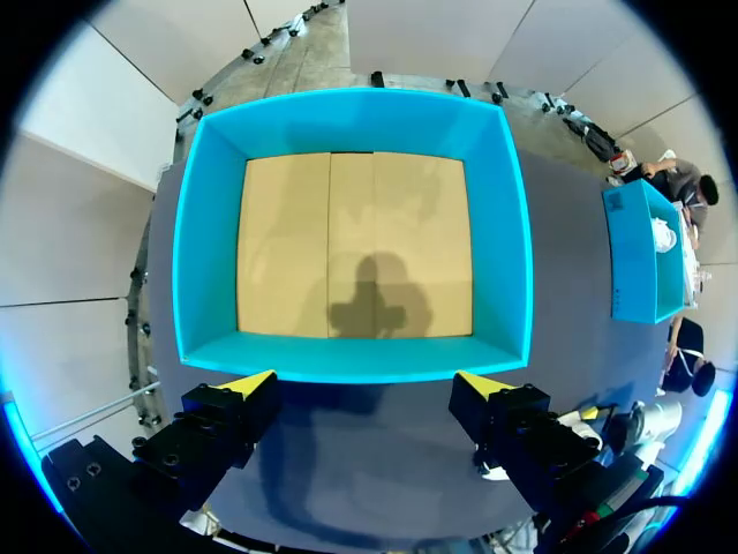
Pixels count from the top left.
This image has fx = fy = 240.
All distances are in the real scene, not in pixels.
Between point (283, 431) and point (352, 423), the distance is 12 cm.
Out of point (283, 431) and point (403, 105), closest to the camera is point (403, 105).
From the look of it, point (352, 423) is 34 cm from the camera.
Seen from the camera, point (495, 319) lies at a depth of 27 cm.
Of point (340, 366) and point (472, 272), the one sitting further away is point (472, 272).
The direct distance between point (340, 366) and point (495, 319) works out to 19 cm.
